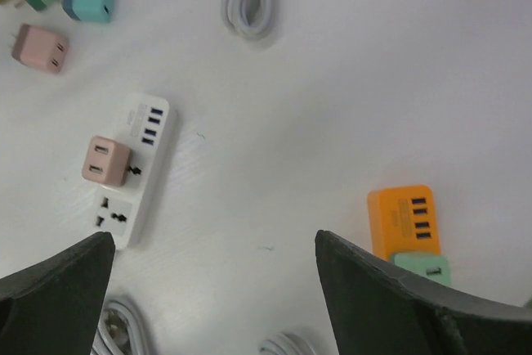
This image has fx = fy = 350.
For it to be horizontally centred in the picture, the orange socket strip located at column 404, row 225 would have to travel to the left.
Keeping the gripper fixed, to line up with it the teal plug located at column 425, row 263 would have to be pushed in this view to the left.
